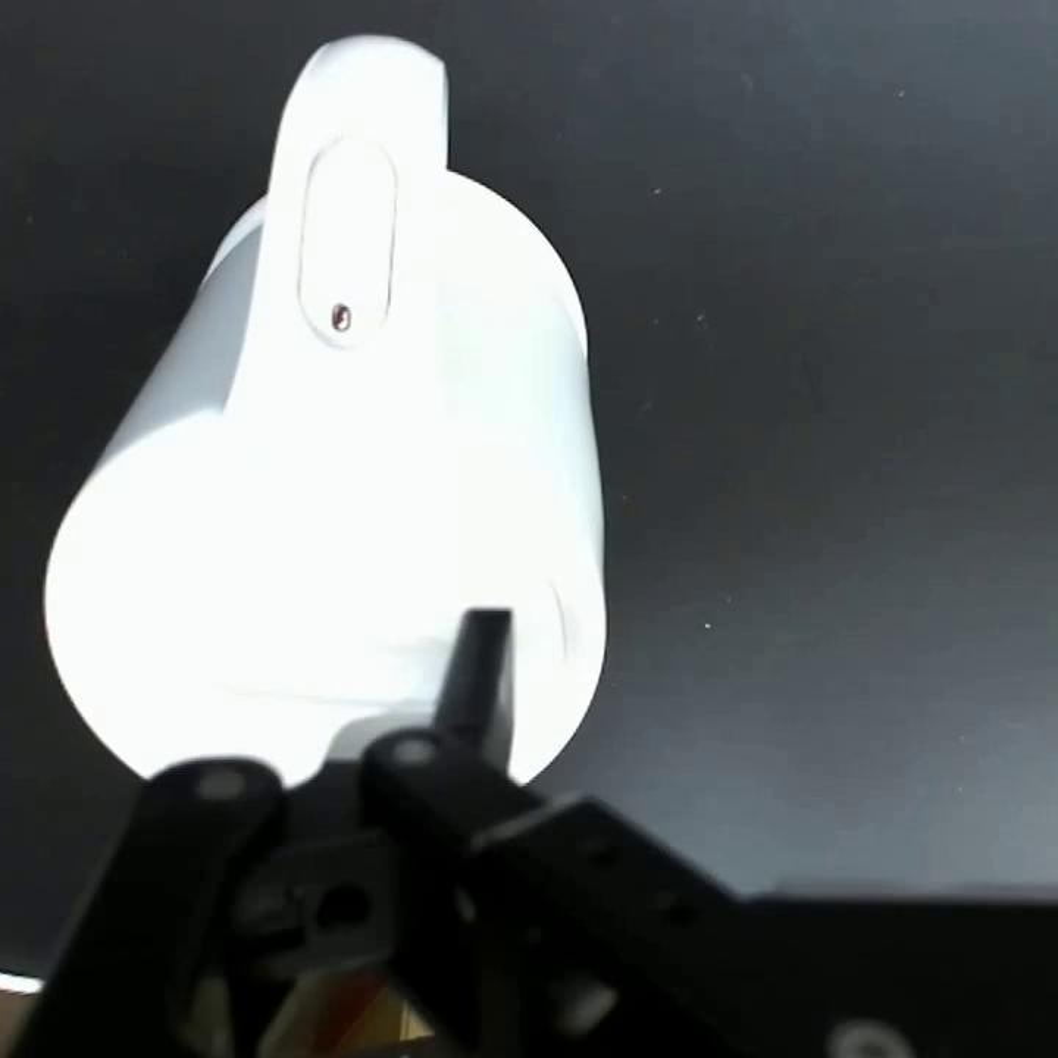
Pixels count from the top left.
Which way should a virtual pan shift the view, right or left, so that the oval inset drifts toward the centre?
left
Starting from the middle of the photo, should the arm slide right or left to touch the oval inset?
left
